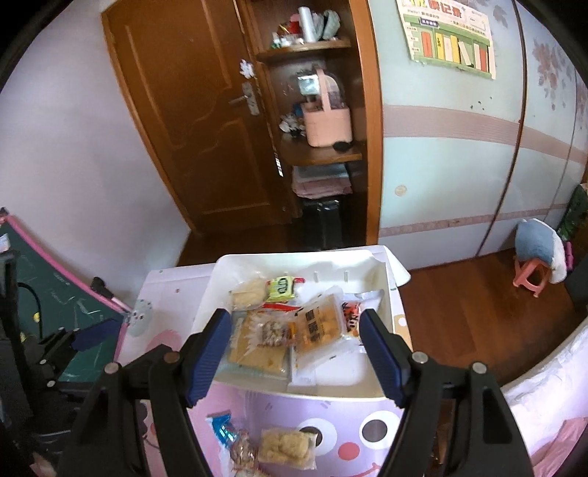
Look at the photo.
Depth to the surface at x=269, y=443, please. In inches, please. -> 9.6
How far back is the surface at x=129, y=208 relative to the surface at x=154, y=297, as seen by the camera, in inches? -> 20.9
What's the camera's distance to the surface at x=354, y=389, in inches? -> 11.7
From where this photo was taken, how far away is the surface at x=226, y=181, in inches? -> 54.8
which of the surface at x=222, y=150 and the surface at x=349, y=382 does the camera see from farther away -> surface at x=222, y=150
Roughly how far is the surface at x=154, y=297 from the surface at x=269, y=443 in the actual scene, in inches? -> 18.4
